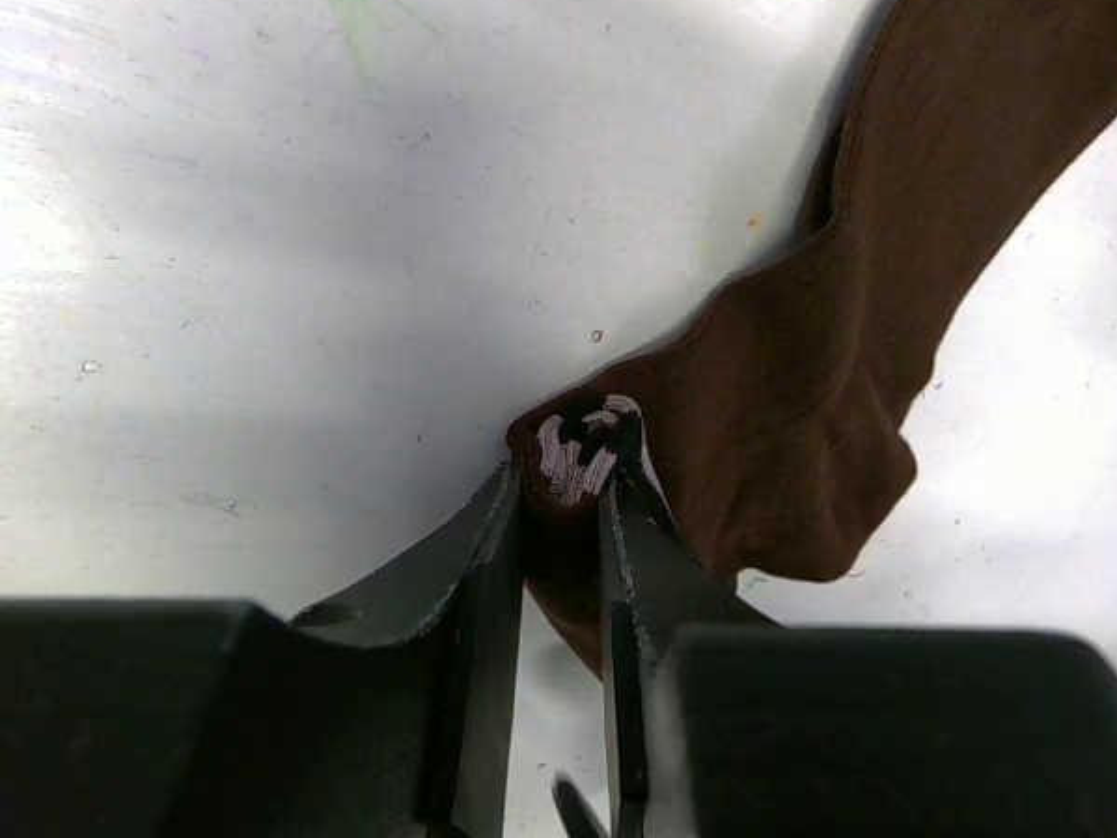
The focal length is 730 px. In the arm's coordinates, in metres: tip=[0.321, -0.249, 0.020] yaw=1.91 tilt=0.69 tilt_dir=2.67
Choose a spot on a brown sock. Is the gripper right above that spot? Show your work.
Brown sock: pixel (877, 316)
Spot straight below the gripper: (565, 481)
Error right in the picture ≈ 0.092 m
Error up in the picture ≈ 0.020 m
Picture right, in the arm's axes = (cos(yaw), sin(yaw)) = (cos(1.91), sin(1.91)) = (-0.333, 0.943)
Picture up, in the arm's axes = (-sin(yaw), cos(yaw)) = (-0.943, -0.333)
Move = error right × picture right + error up × picture up = 0.092 × (-0.333, 0.943) + 0.020 × (-0.943, -0.333) = (-0.049, 0.080) m
Goal = tip + move = (0.321, -0.249) + (-0.049, 0.080) = (0.272, -0.169) m
Distance to move = √((-0.049)² + 0.080²) = 0.094 m
Lined up (within 0.02 m)? 0.094 ≥ 0.02, so no
